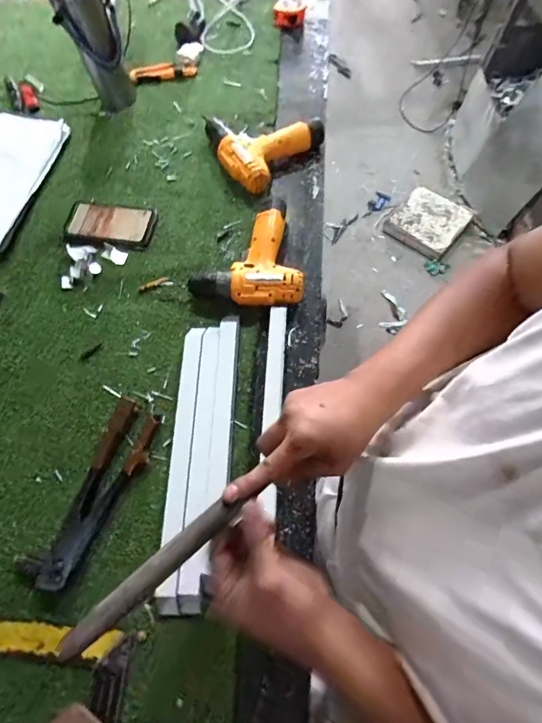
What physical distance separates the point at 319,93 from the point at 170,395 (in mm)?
694

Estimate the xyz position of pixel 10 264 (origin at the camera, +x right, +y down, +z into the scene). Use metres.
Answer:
(-0.469, -0.175, 0.666)

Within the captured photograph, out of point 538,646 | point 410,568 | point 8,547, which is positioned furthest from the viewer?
point 8,547

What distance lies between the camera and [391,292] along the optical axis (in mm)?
1608

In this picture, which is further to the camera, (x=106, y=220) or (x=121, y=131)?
(x=121, y=131)

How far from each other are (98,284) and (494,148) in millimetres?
1618

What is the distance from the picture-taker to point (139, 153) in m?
0.74

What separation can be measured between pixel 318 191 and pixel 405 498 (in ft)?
1.96

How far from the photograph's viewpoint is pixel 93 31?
0.66 m

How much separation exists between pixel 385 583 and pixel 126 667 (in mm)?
364

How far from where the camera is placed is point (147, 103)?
2.599 ft

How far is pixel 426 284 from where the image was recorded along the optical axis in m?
1.61

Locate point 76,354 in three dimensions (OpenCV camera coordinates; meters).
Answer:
(-0.315, -0.012, 0.600)

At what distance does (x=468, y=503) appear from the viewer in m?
0.23

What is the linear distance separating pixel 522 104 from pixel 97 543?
184.7cm

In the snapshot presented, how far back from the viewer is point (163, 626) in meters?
0.47

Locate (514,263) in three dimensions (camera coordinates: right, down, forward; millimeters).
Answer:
(214, -87, 327)

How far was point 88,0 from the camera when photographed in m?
0.63

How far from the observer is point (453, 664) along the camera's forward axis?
21.9cm

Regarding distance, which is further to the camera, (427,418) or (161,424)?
(161,424)

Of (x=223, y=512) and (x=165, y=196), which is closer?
(x=223, y=512)

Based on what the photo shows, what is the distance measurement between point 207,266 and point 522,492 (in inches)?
22.16

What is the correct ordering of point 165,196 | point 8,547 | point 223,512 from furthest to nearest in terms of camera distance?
point 165,196
point 8,547
point 223,512
